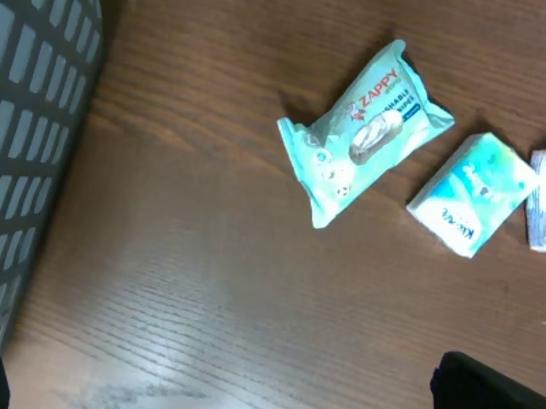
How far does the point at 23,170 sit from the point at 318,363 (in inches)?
9.93

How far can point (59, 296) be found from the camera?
33.5cm

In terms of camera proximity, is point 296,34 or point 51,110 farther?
point 296,34

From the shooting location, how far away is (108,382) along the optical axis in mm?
338

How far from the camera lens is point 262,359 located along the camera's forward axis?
34.4cm

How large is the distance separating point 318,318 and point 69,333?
198mm

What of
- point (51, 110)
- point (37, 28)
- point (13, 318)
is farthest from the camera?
point (13, 318)

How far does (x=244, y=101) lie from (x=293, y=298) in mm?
156

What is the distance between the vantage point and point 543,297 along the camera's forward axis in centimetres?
35.5

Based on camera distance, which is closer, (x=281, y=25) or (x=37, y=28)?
(x=37, y=28)

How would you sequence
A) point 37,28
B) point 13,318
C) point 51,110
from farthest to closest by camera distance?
point 13,318, point 51,110, point 37,28

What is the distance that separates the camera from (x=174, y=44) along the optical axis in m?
0.34

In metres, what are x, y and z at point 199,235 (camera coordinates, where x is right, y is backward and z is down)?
(-0.058, -0.341, 0.024)

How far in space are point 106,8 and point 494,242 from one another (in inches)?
13.65

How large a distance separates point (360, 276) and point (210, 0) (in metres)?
0.24

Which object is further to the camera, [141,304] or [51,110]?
[141,304]

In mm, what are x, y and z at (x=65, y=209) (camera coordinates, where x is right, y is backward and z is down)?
(-165, -335, 4)

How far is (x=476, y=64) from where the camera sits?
13.88 inches

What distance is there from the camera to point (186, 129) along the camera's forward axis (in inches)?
13.42

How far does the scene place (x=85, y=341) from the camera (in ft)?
1.10

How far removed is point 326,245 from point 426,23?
18.1cm

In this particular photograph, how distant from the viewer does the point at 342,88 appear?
0.35 m

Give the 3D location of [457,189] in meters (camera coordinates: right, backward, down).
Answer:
(0.124, -0.320, -0.010)
